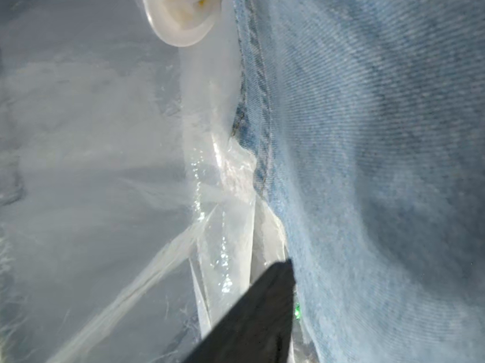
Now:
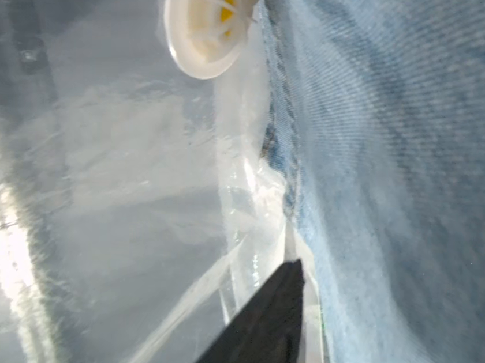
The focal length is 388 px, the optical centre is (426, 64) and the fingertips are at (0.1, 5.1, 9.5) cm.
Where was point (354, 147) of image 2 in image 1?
[329, 97]
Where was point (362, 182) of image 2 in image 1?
[336, 128]
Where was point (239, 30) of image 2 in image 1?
[213, 1]
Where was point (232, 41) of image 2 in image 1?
[207, 10]
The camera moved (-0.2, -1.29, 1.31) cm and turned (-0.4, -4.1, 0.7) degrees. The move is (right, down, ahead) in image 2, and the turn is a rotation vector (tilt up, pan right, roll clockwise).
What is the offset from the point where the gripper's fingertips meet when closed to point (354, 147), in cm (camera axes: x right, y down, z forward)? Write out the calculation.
Match in image 1: (329, 97)
Lens distortion: small
With the camera's turn undone = (329, 97) rotated by (0.4, 4.1, -0.7) degrees = (358, 95)
Shift in y = 95 - 147 = -52 px
Pixels from centre = 95 - 64 = 31 px
Depth = (focal length × move down - pixels from centre × move ahead) / shift = (388 × (-1.29) - 31 × 1.31) / (-52) = (-500.52 - 40.61) / (-52) = -541.13 / (-52) = 10.4 cm
Right of the camera = (x - centre x) × depth / focal length = (354 - 426) × 10.4 / 388 = -1.9 cm
Down from the camera = (y - centre y) × depth / focal length = (147 - 64) × 10.4 / 388 = 2.2 cm
Offset = (right, down, depth) - fingertips = (-1.9, 2.2, 10.4) - (0.1, 5.1, 9.5) = (-2.0, -2.9, 0.9) cm
Between the fingers? no
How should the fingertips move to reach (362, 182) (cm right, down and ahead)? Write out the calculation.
Match in image 1: (336, 128)
Lens distortion: small
With the camera's turn undone = (336, 128) rotated by (0.4, 4.1, -0.7) degrees = (366, 125)
Shift in y = 125 - 182 = -57 px
Pixels from centre = 125 - 64 = 61 px
Depth = (focal length × move down - pixels from centre × move ahead) / shift = (388 × (-1.29) - 61 × 1.31) / (-57) = (-500.52 - 79.91) / (-57) = -580.43 / (-57) = 10.2 cm
Right of the camera ≈ -1.7 cm
Down from the camera ≈ 2.9 cm
Offset = (right, down, depth) - fingertips = (-1.7, 2.9, 10.2) - (0.1, 5.1, 9.5) = (-1.8, -2.2, 0.7) cm
Between the fingers? no
